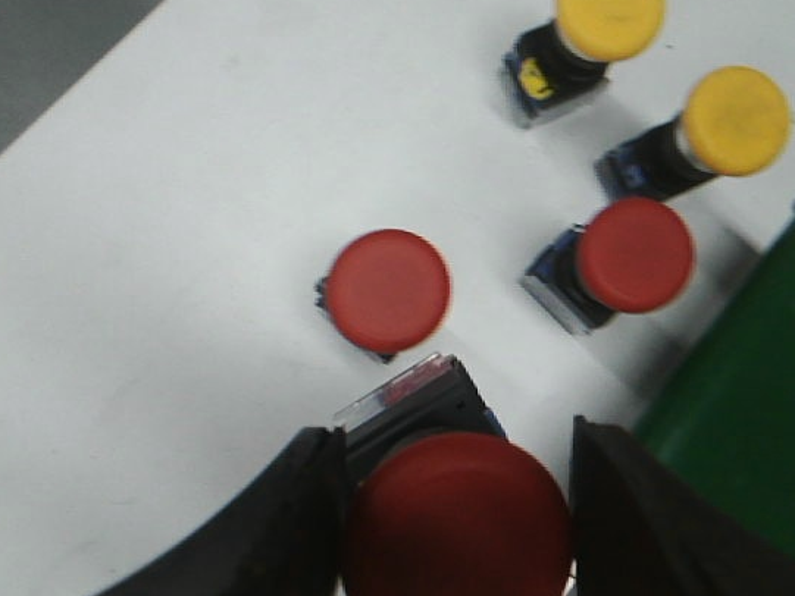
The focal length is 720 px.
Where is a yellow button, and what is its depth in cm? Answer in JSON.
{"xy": [736, 115], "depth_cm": 24.0}
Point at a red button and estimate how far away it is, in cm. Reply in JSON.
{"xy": [635, 257], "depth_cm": 22.8}
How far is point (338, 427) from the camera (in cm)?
12.5
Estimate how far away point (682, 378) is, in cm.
24.2
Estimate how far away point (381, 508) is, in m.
0.11
